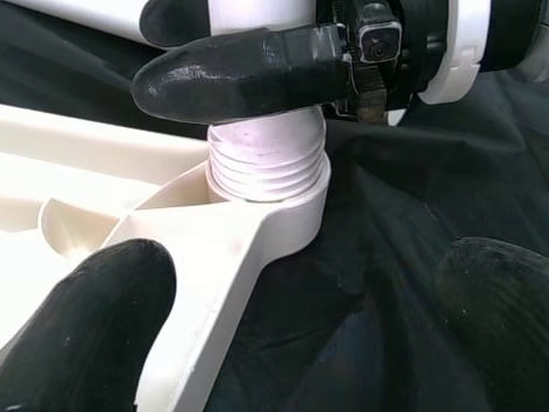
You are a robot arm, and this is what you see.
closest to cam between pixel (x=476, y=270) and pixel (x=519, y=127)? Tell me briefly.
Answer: Pixel (x=476, y=270) is nearer.
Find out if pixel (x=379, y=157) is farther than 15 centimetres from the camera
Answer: yes
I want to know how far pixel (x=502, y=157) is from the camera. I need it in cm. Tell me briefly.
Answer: Estimated at 28.0 centimetres.
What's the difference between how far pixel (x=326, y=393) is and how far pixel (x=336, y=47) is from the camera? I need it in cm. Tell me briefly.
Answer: Around 3.3 centimetres deeper.
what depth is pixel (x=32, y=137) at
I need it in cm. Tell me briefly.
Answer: 25.1 centimetres, roughly.
